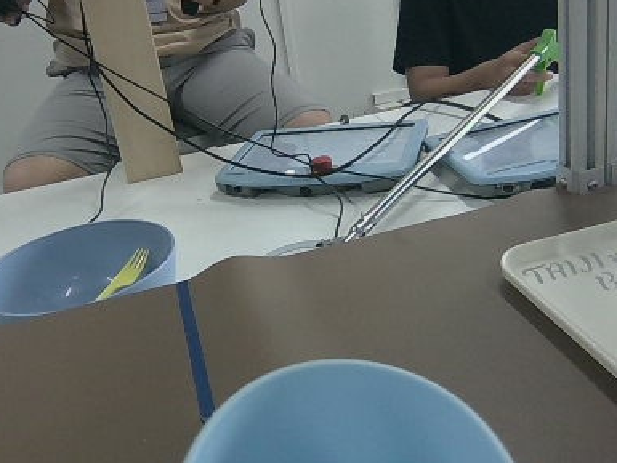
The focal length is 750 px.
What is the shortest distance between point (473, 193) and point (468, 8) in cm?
75.9

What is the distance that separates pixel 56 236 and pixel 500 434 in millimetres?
544

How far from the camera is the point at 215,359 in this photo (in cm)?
53.5

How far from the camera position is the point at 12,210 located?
1.175 metres

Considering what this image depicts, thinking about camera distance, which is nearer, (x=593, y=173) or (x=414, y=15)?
(x=593, y=173)

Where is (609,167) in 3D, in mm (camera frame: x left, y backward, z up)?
(-274, -684, 59)

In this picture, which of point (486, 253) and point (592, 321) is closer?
point (592, 321)

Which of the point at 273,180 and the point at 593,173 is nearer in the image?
the point at 593,173

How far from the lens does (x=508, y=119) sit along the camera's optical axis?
1.136 meters

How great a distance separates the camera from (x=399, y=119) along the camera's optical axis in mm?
1199

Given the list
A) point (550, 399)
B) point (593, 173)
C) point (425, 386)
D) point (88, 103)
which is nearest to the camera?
point (425, 386)

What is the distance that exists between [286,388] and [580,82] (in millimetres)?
541

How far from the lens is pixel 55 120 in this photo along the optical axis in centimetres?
139.1

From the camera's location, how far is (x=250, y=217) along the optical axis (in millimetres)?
1013

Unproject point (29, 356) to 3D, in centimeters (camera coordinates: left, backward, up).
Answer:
(21.5, -57.4, -9.6)

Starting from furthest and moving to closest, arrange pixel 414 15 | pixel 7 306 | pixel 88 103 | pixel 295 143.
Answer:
pixel 414 15
pixel 88 103
pixel 295 143
pixel 7 306

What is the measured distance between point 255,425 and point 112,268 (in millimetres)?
636

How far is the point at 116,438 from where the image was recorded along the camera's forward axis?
474mm

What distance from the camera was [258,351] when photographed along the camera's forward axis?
538mm

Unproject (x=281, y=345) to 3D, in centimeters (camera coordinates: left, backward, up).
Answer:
(2.0, -54.0, -8.2)

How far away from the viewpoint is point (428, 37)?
160.7cm

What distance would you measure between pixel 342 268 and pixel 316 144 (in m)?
0.547

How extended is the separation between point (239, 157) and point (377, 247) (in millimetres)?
541
